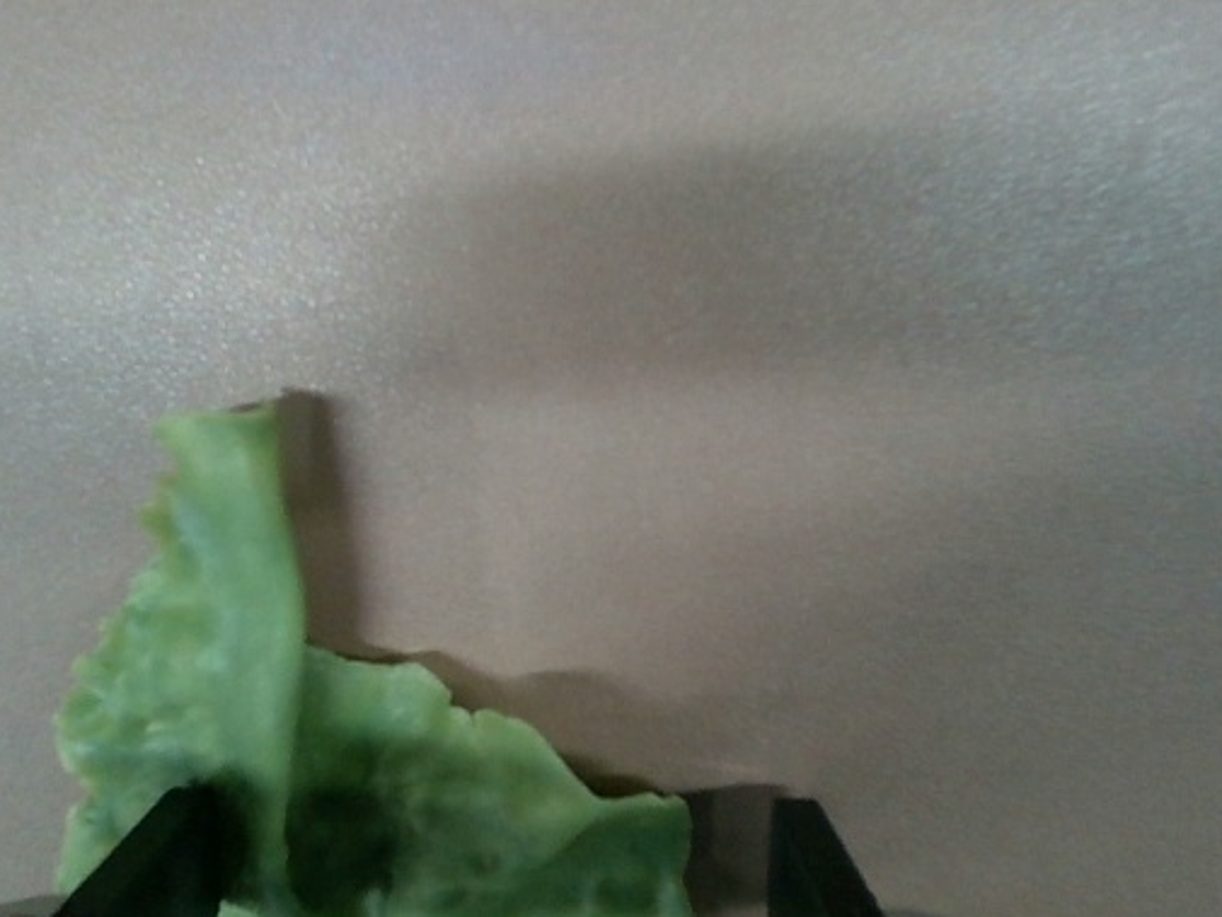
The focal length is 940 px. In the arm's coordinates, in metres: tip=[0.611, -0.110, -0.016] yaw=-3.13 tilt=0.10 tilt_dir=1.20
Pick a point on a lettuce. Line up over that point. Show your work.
Lettuce: pixel (378, 826)
Where the gripper would land: (495, 841)
Gap right in the image ≈ -0.016 m
Gap up in the image ≈ 0.014 m
Image right, in the arm's axes = (cos(yaw), sin(yaw)) = (cos(-3.13), sin(-3.13)) = (-1.000, -0.012)
Image up, in the arm's axes = (-sin(yaw), cos(yaw)) = (0.012, -1.000)
Move = gap right × image right + gap up × image up = -0.016 × (-1.000, -0.012) + 0.014 × (0.012, -1.000) = (0.016, -0.014) m
New position = tip + move = (0.611, -0.110) + (0.016, -0.014) = (0.627, -0.124) m
Distance to move = √(0.016² + (-0.014)²) = 0.021 m
Lined up to begin with (within 0.02 m)? 0.021 ≥ 0.02, so no
